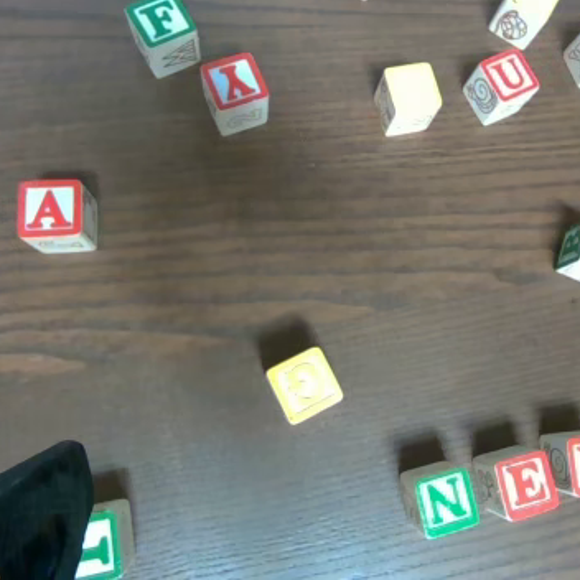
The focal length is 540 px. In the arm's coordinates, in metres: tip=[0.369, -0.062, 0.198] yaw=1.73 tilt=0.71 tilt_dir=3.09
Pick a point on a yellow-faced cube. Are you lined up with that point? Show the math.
Yellow-faced cube: pixel (305, 388)
Going straight down, the gripper lands at: (274, 433)
Error right in the image ≈ 0.013 m
Error up in the image ≈ 0.022 m
Image right, in the arm's axes = (cos(yaw), sin(yaw)) = (cos(1.73), sin(1.73)) = (-0.159, 0.987)
Image up, in the arm's axes = (-sin(yaw), cos(yaw)) = (-0.987, -0.159)
Move = error right * image right + error up * image up = 0.013 * (-0.159, 0.987) + 0.022 * (-0.987, -0.159) = (-0.024, 0.009) m
Goal = tip + move = (0.369, -0.062) + (-0.024, 0.009) = (0.345, -0.053) m
Length of the move = sqrt((-0.024)^2 + 0.009^2) = 0.026 m
Lined up (within 0.02 m)? 0.026 >= 0.02, so no
